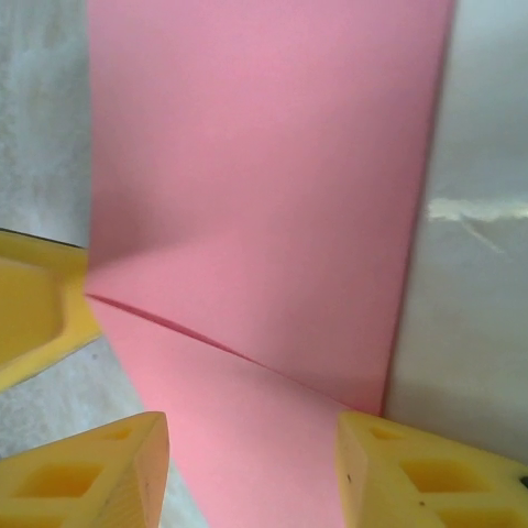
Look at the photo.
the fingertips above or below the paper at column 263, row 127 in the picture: below
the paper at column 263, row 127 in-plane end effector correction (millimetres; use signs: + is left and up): (-3, 58)
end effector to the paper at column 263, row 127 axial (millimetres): 42
